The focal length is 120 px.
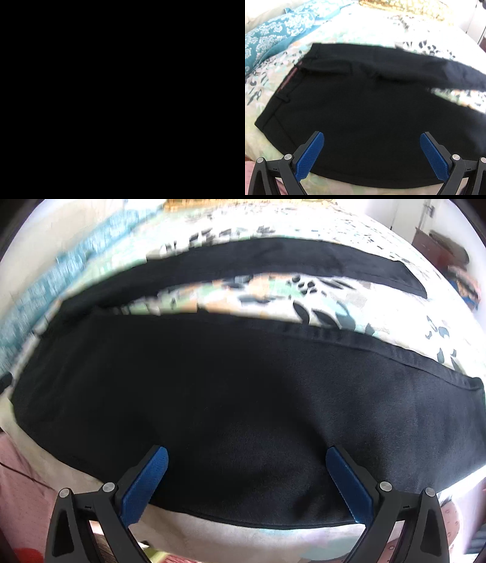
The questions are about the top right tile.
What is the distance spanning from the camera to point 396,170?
0.150 m

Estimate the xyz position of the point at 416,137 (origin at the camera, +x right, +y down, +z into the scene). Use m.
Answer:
(0.089, 0.072, 0.181)

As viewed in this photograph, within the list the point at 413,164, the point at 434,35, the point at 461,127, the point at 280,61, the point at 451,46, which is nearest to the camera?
the point at 413,164

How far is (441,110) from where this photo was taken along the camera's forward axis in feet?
0.707

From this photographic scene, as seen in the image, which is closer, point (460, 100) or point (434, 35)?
point (460, 100)

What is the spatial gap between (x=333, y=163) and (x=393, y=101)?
16.0cm

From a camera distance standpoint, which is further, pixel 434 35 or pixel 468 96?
pixel 434 35

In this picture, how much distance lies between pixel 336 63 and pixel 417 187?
31.4cm

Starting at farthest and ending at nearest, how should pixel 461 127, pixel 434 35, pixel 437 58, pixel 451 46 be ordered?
1. pixel 434 35
2. pixel 451 46
3. pixel 437 58
4. pixel 461 127

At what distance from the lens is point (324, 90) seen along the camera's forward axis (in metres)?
0.236

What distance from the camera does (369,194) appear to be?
5.08 inches

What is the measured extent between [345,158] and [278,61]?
1.384 feet

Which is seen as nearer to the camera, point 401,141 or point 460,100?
point 401,141

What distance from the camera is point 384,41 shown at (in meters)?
0.431

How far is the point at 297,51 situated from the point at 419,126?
0.472 m

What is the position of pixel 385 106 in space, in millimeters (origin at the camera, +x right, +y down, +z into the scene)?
(39, 17, 218)

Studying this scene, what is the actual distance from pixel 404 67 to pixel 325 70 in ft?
0.662

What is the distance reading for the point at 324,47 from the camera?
0.357m

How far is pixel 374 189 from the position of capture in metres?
0.133

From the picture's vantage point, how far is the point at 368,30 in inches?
19.25

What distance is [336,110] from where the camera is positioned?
0.686 feet

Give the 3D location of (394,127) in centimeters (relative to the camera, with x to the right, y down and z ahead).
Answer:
(5.1, 5.2, 19.4)

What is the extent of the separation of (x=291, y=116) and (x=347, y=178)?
156 millimetres
